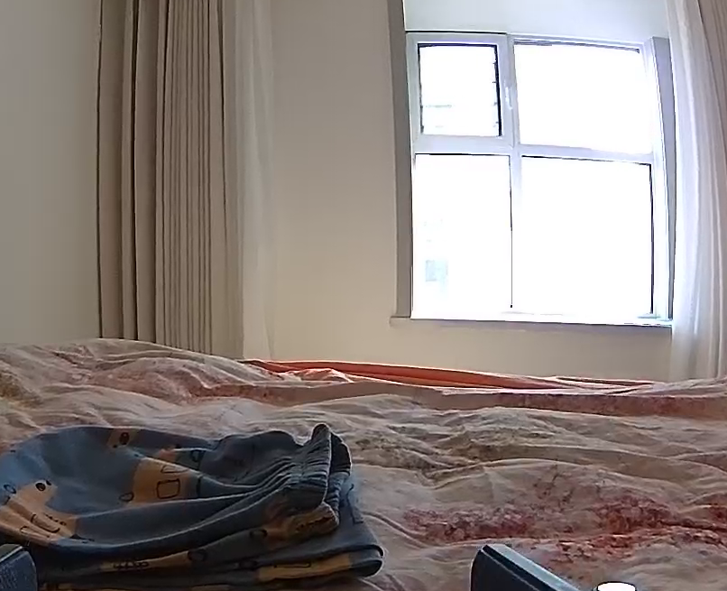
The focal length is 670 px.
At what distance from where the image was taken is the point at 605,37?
345.9 centimetres

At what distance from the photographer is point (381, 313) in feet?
9.77

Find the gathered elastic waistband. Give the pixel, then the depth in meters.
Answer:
(309, 466), 0.359 meters

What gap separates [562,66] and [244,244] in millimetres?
2111

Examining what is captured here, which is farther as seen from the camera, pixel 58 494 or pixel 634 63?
pixel 634 63

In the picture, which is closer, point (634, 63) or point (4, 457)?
point (4, 457)

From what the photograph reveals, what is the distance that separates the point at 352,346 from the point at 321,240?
0.49 metres

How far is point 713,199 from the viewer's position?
2.67 meters

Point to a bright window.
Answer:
(535, 172)

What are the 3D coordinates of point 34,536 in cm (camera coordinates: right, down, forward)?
(-15.7, 11.5, 28.3)

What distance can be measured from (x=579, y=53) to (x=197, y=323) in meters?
2.59

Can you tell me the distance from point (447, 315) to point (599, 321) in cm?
70.1

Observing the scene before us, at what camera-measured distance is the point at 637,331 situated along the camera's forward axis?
2895 mm

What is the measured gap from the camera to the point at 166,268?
9.494 feet

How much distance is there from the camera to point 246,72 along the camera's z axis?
9.436ft

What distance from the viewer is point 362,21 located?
2.99m

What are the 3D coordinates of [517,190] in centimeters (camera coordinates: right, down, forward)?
(84.3, -57.8, 359.7)

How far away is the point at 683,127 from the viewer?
2.82m

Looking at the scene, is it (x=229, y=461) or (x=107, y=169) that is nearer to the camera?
(x=229, y=461)
